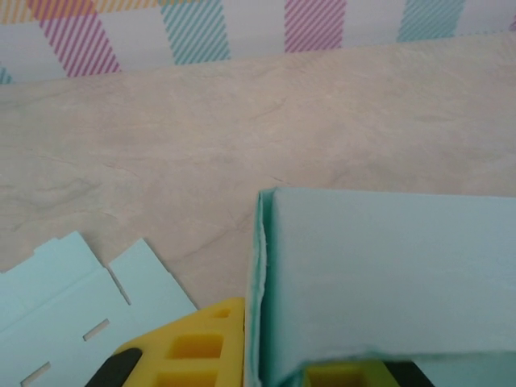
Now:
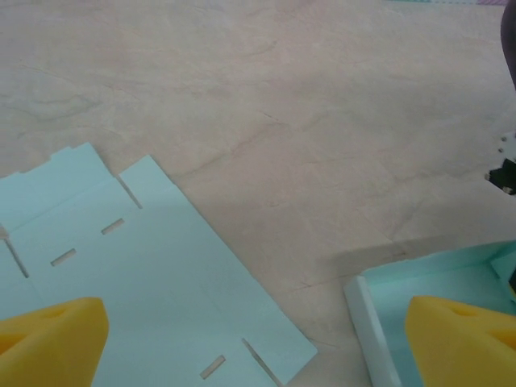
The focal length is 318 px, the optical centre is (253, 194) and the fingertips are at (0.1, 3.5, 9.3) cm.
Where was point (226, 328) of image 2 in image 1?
out of view
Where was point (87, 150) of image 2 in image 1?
[75, 239]
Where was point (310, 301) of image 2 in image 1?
out of view
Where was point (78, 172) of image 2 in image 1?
[64, 265]
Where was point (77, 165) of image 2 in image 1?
[63, 258]
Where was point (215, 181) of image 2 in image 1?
[216, 263]
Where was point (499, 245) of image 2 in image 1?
out of view
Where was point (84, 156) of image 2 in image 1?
[70, 247]
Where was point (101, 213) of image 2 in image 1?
[85, 313]
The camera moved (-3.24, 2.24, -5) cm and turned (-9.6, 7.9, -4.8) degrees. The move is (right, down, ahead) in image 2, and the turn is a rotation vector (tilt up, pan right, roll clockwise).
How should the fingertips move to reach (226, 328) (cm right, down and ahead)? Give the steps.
Match in image 1: out of view, so can't triangulate
Estimated depth ≈ 24.5 cm
Right of the camera = (x - centre x) × depth / focal length = (226 - 253) × 24.5 / 318 = -2.1 cm
Down from the camera = (y - centre y) × depth / focal length = (328 - 194) × 24.5 / 318 = 10.3 cm
Offset = (right, down, depth) - fingertips = (-2.1, 10.3, 24.5) - (0.1, 3.5, 9.3) = (-2.2, 6.8, 15.2) cm
If I closed now, would that point be between the fingertips? no
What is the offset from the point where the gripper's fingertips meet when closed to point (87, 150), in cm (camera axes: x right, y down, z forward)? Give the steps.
Match in image 1: (75, 239)
Lens distortion: small
Corrected for the turn = (75, 239) rotated by (9.6, -7.9, 4.8) degrees = (12, 169)
Parallax in x = 12 - 87 = -75 px
Pixels from centre = 12 - 253 = -241 px
Depth = (focal length × move right - pixels from centre × move ahead) / parallax = (318 × (-3.24) - (-241) × (-5)) / (-75) = (-1030.32 - 1205) / (-75) = -2235.32 / (-75) = 29.8 cm
Right of the camera ≈ -15.8 cm
Down from the camera ≈ -4.2 cm
Offset = (right, down, depth) - fingertips = (-15.8, -4.2, 29.8) - (0.1, 3.5, 9.3) = (-15.9, -7.7, 20.5) cm
If I closed now, would that point be between the fingertips? no
